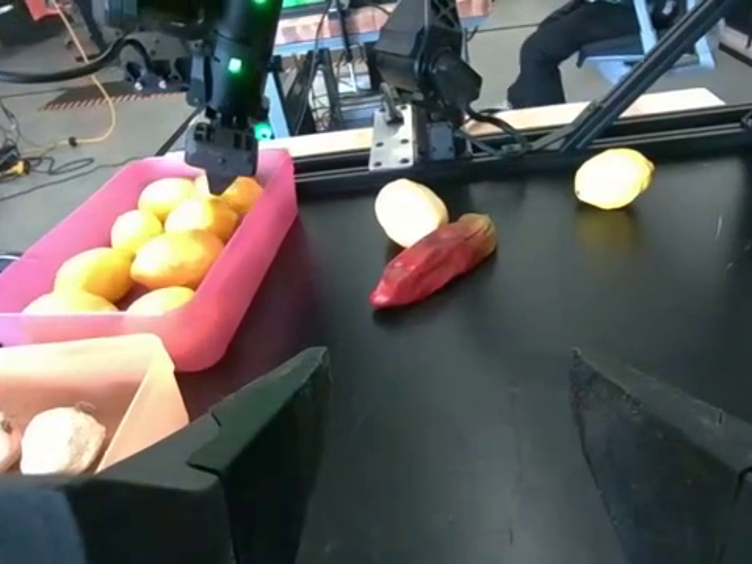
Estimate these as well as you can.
Counting only the direction the gripper points, the pink basket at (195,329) is ahead of the jaw tips by 22.3 centimetres.
The gap between the jaw tips and the dark red chili pepper at (456,248) is about 30.7 centimetres.
The arm's lateral step to align the jaws with the pink basket is 15.9 centimetres to the left.
